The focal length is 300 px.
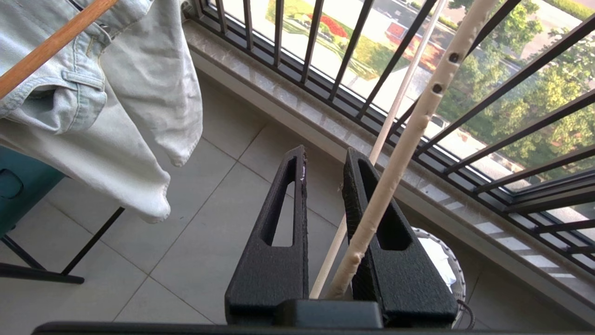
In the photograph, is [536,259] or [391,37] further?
[536,259]

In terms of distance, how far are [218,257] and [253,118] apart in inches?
25.82

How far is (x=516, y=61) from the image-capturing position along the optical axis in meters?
0.66

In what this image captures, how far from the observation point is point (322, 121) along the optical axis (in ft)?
3.93

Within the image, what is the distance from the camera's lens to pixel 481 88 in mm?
766

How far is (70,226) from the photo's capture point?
126.7cm

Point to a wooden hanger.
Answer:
[51,44]

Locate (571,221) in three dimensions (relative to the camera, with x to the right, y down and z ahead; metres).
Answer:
(0.907, 0.169, 0.995)

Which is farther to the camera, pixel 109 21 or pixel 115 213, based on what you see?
pixel 115 213

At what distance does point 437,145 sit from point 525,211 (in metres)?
0.40

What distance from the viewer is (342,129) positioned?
1.20 m

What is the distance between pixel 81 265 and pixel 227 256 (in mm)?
596

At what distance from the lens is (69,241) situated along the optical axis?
125.4 cm

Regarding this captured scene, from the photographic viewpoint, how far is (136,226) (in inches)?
51.01

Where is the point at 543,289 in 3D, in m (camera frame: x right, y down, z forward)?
(1.029, 0.497, 1.260)

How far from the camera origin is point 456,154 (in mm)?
1062

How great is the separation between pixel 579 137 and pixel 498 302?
3.026 ft

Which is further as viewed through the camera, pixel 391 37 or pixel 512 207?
pixel 512 207
